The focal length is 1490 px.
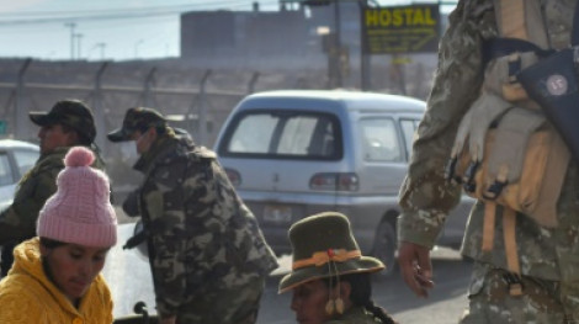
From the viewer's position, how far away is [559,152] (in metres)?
3.59

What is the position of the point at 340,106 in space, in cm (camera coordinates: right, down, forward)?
(46, -50, 1344)

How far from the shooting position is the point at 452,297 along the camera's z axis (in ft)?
43.2

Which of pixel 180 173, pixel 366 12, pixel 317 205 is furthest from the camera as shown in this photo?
pixel 366 12

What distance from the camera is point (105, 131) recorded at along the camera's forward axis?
1153 inches

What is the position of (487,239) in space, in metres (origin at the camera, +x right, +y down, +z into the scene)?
(0.49, 0.19, 3.69)

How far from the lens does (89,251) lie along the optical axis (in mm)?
4260

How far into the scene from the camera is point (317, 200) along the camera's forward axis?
515 inches

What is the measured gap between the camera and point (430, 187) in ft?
12.6

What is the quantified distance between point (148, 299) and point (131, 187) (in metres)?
23.3

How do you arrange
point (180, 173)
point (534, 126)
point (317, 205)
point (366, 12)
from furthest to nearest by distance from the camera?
point (366, 12) > point (317, 205) > point (180, 173) > point (534, 126)

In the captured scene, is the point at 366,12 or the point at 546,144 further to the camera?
the point at 366,12

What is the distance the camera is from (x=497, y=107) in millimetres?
3648

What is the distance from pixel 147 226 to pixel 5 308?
2.62m

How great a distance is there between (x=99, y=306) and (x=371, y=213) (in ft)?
29.1

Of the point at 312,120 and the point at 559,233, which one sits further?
the point at 312,120

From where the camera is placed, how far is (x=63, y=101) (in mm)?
7429

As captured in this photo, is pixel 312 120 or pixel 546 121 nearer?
pixel 546 121

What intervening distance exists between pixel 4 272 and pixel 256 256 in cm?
118

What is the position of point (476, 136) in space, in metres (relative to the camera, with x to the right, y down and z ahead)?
(0.46, -0.06, 3.64)

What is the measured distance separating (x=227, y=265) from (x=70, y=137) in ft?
3.35

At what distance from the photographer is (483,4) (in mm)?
3808

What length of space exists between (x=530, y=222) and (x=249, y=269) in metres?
3.31
